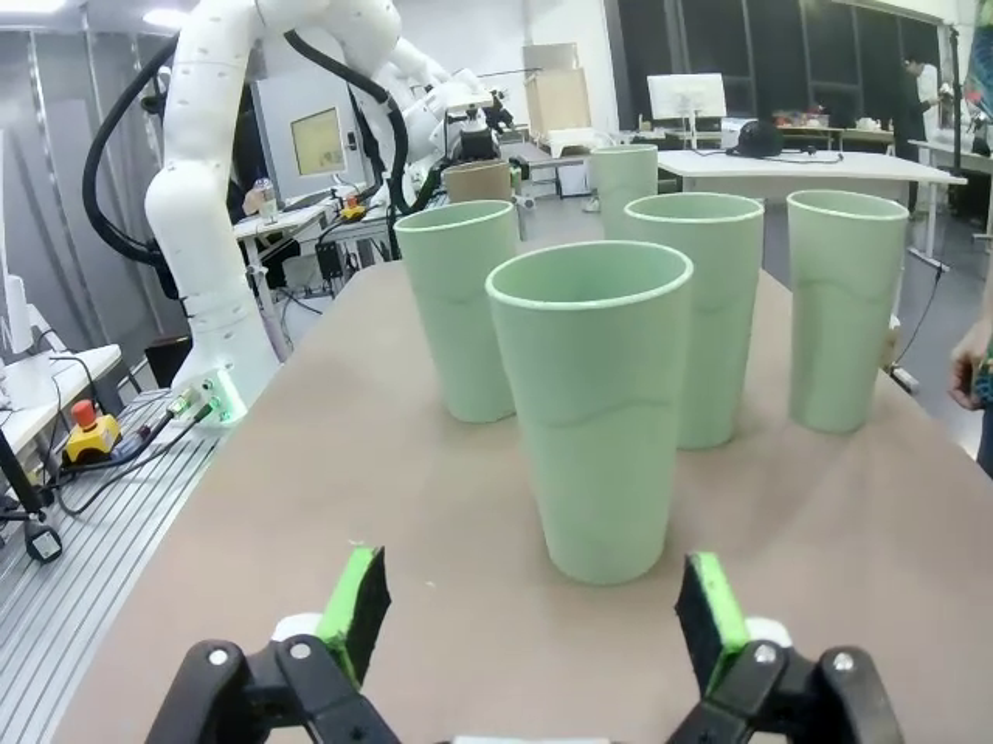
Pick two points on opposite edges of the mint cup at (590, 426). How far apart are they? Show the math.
Physical size ≈ 17.6 cm
Edge pixels: (590, 244), (590, 583)
Size in pixels = 583 − 244 = 339 px
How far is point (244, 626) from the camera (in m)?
0.287
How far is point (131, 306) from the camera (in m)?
3.800
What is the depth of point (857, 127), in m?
4.983
